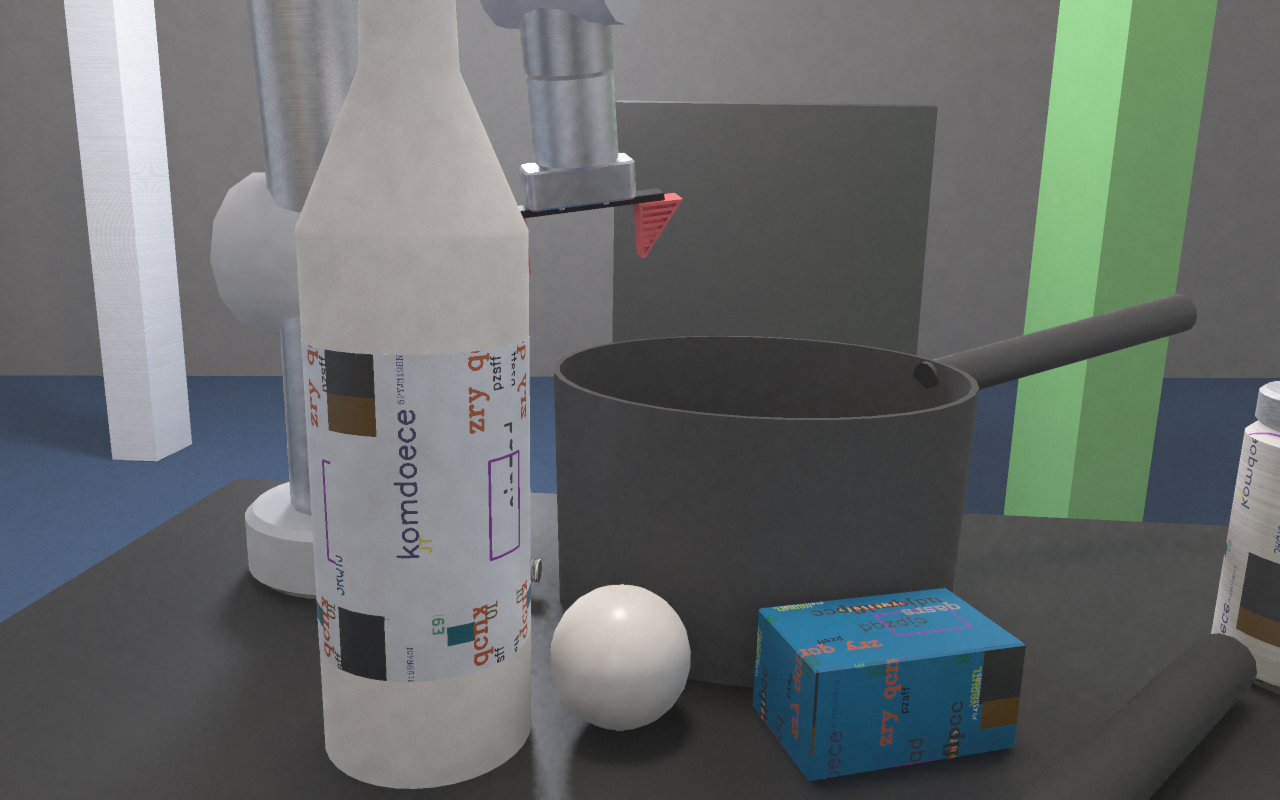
> Range to the ball at pixel (x=620, y=657)? Give it in mm.
roughly 344 millimeters
> what is distance between the surface at (x=276, y=769) and the ball at pixel (x=620, y=657)
Give it in mm.
roughly 126 millimeters
> What is the depth value of the pot at pixel (x=782, y=481)? Give it in mm.
roughly 378 millimeters
> If you measured straight from the surface at (x=800, y=759) to the pot at pixel (x=782, y=481) with a ruler, what would you get? Give it in mm.
roughly 102 millimeters
> The box at pixel (x=885, y=681) is how far from the camera? Give it in mm.
roughly 338 millimeters
